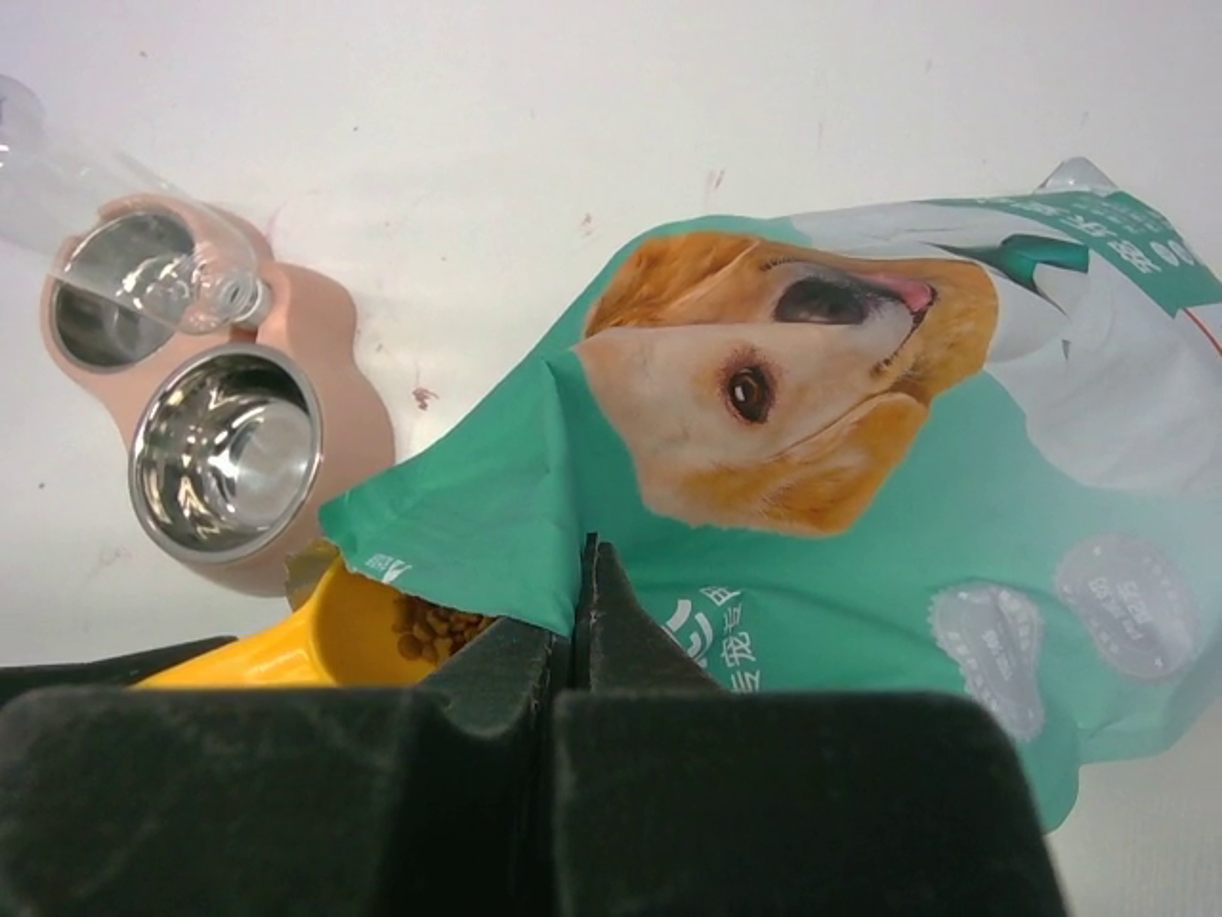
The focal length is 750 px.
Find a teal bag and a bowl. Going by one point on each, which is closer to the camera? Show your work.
Teal bag: pixel (795, 472), depth ≈ 19.9 cm
Bowl: pixel (226, 444), depth ≈ 48.4 cm
Comparison: 19.9 < 48.4
Closer to the camera: teal bag
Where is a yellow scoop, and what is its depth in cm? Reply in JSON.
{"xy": [337, 640], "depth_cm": 20.0}
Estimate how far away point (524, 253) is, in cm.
48.1
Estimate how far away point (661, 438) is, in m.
0.181
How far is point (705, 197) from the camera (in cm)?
45.9
